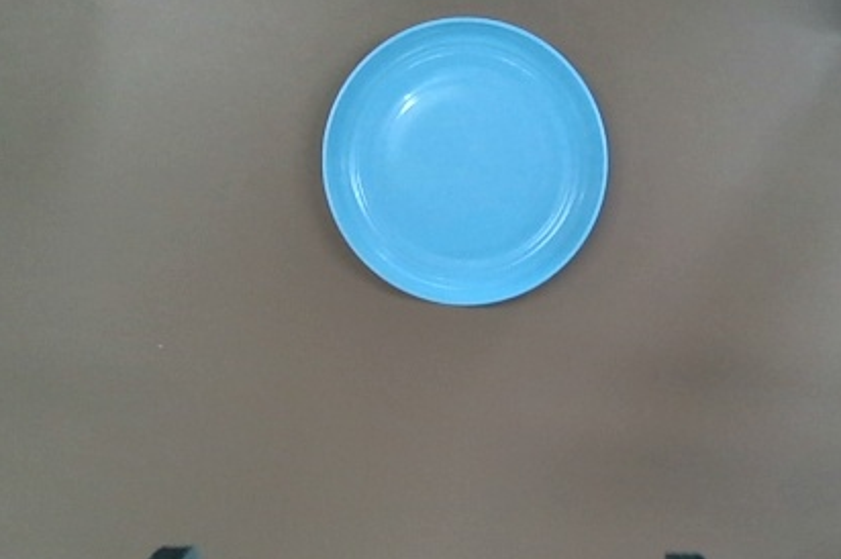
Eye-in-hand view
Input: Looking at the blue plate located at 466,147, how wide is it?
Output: 201 mm.
